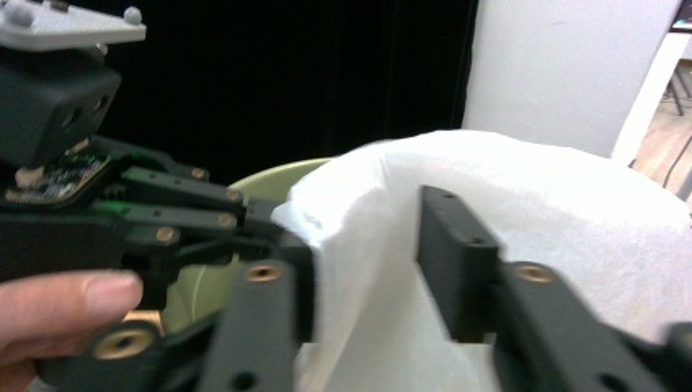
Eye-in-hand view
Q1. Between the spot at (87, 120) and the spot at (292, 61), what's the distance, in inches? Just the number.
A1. 49.5

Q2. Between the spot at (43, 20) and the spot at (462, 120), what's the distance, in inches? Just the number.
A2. 79.7

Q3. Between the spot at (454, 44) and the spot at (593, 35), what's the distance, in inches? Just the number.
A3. 21.9

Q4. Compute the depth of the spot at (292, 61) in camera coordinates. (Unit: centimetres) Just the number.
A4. 128.3

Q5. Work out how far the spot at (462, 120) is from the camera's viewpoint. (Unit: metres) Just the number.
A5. 1.946

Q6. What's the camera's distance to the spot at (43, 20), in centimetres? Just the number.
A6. 9.6

